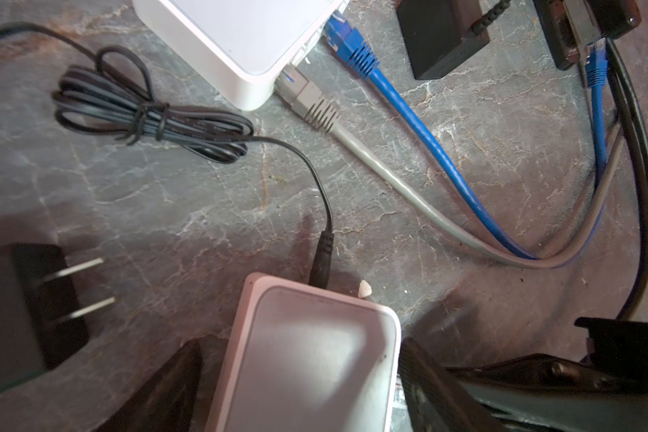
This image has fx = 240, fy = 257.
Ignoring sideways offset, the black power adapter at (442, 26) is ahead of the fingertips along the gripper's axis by 107 millimetres.
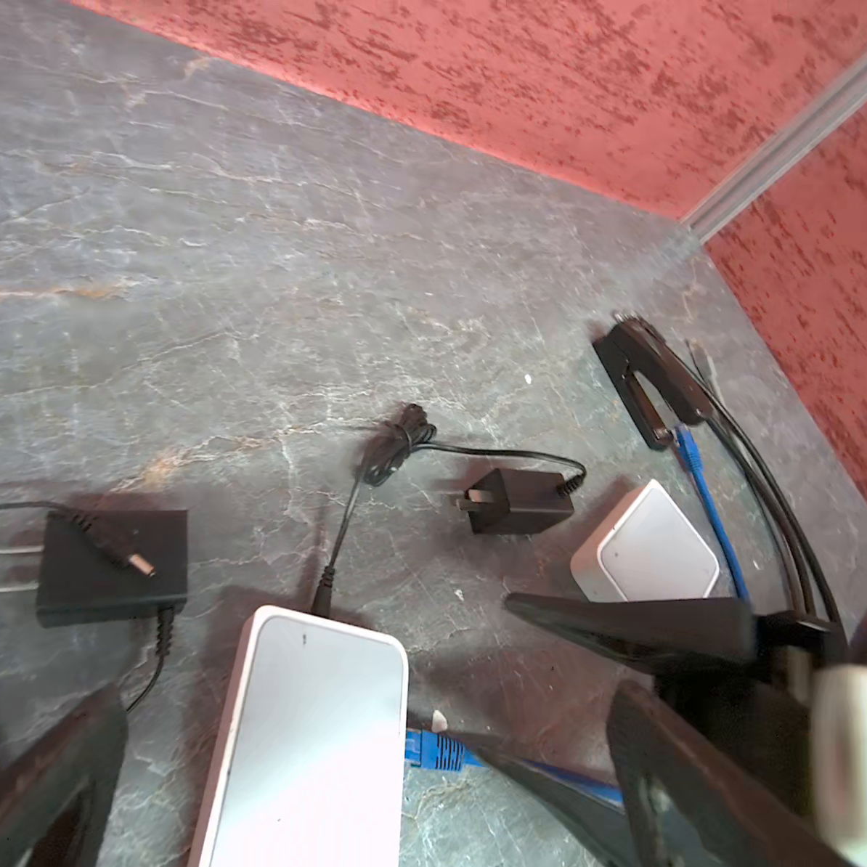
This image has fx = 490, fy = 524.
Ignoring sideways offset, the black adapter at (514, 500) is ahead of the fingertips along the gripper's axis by 159 millimetres.
